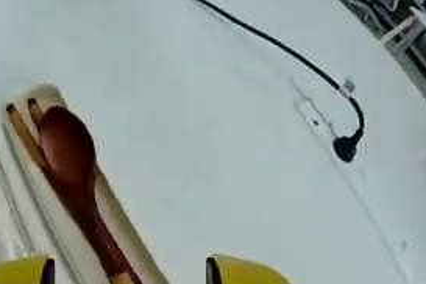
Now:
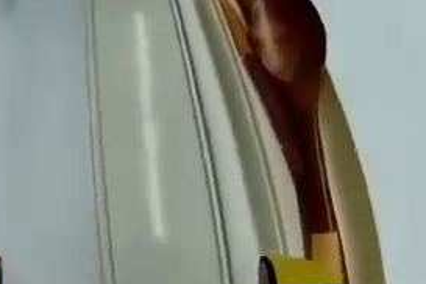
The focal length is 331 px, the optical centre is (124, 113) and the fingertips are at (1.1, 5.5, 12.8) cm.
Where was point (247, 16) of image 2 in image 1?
[40, 136]
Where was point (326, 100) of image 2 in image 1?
[101, 191]
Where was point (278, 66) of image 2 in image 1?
[63, 173]
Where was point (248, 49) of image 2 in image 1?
[43, 162]
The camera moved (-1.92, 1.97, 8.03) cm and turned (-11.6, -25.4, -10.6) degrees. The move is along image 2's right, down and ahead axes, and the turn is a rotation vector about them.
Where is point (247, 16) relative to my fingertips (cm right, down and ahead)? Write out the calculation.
Match in image 1: (40, 136)
Lens distortion: too large to triangulate
Estimated depth ≈ 17.5 cm
Right of the camera ≈ 7.1 cm
Down from the camera ≈ -5.6 cm
From the fingertips = (right, down, depth) - fingertips = (7.1, -5.6, 17.5) - (1.1, 5.5, 12.8) = (6.0, -11.1, 4.7) cm
Between the fingers? no
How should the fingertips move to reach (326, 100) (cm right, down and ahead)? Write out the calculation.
Match in image 1: (101, 191)
Lens distortion: too large to triangulate
Estimated depth ≈ 13.9 cm
Right of the camera ≈ 9.8 cm
Down from the camera ≈ -0.6 cm
From the fingertips = (right, down, depth) - fingertips = (9.8, -0.6, 13.9) - (1.1, 5.5, 12.8) = (8.7, -6.1, 1.1) cm
Between the fingers? no
